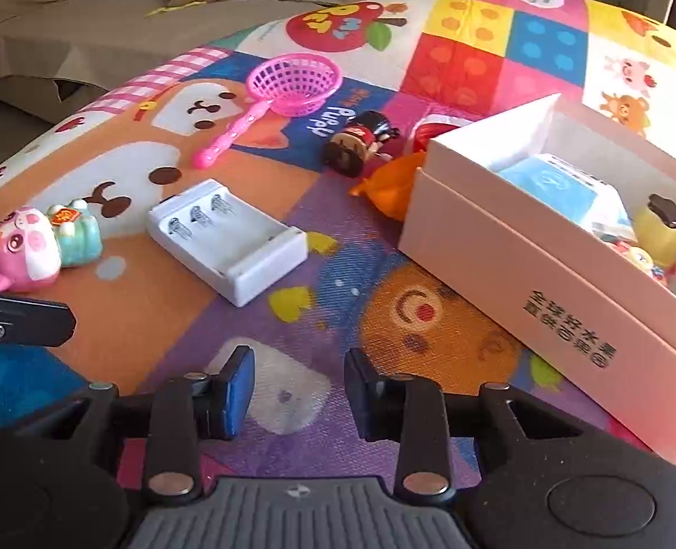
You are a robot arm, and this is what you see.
- the grey battery charger at column 230, row 239 distance from lens: 8.4 in
- the orange cup at column 395, row 190 distance from lens: 9.7 in
- the small yellow bottle at column 664, row 228 distance from lens: 9.0 in
- the blue packet at column 560, row 193 distance from lens: 8.6 in
- the pink cardboard box at column 554, row 291 distance from lens: 6.8 in
